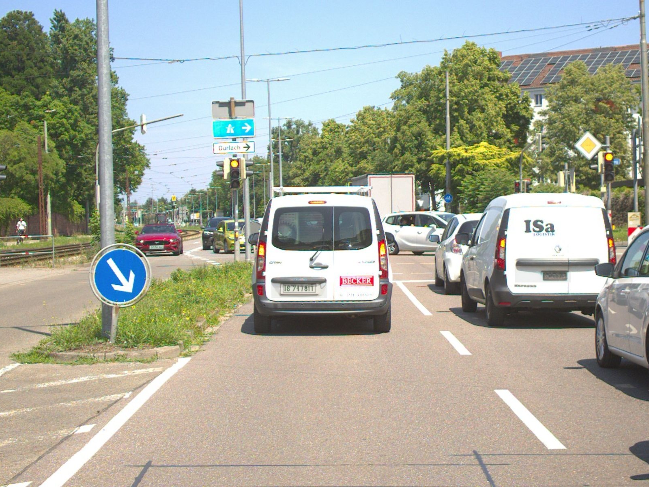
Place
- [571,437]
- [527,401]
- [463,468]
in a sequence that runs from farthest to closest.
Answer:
1. [527,401]
2. [571,437]
3. [463,468]

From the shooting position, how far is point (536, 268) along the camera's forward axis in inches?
709

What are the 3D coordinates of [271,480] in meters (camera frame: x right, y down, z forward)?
(-0.31, 1.35, 7.98)

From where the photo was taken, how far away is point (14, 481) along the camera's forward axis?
814cm

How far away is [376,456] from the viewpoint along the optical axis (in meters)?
8.80

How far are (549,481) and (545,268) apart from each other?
33.6 ft

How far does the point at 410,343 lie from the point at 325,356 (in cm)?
157

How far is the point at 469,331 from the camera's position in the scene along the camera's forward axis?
17.8 metres

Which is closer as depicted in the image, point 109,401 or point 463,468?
point 463,468

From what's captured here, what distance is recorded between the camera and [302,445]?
9.05 metres

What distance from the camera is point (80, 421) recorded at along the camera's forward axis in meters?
10.4

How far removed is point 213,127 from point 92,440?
29.8 m

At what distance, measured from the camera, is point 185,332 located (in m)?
15.4

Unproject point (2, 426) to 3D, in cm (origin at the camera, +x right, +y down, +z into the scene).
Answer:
(-238, 134, 1029)

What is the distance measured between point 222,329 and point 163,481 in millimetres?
10190

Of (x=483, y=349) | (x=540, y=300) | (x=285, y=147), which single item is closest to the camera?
(x=483, y=349)

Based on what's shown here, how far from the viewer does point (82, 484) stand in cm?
788

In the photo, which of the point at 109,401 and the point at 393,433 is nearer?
the point at 393,433

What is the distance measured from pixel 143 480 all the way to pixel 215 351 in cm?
743

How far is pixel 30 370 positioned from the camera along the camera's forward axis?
46.2 feet

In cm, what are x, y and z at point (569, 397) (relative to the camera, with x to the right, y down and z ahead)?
(203, 127, 1148)

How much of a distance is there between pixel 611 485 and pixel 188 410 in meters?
4.02

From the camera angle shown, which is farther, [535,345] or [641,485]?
[535,345]
